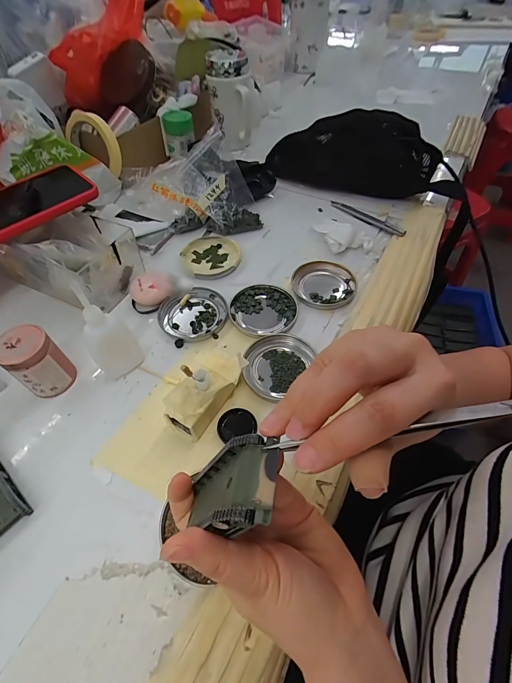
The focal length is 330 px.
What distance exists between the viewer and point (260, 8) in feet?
3.00

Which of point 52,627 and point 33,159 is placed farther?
point 33,159

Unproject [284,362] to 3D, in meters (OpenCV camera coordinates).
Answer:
(0.030, 0.022, 0.348)

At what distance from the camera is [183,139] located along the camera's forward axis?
0.58 metres

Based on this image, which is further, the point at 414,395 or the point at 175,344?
the point at 175,344

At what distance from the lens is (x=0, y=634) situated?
0.23m

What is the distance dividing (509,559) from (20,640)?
1.030 feet

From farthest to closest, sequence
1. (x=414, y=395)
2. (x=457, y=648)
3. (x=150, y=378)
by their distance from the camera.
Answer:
1. (x=150, y=378)
2. (x=457, y=648)
3. (x=414, y=395)

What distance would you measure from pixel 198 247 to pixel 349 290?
21.6 cm

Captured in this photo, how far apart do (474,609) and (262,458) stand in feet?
0.50

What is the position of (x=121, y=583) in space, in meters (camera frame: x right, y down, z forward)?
(-0.098, 0.176, 0.241)

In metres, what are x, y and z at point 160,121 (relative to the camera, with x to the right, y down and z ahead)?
(-0.161, -0.369, 0.556)

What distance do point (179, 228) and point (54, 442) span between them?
1.060ft

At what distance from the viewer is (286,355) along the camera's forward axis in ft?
1.17

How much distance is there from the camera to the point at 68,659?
0.22 meters

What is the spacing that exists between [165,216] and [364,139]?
1.082ft

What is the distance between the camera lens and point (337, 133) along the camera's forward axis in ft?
1.72

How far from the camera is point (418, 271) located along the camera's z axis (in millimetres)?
430

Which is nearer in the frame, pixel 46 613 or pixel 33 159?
pixel 46 613

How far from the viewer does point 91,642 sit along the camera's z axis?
223 millimetres

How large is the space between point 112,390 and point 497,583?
33.0 cm

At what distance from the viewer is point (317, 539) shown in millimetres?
202

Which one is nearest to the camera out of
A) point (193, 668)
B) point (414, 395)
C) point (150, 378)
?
point (414, 395)
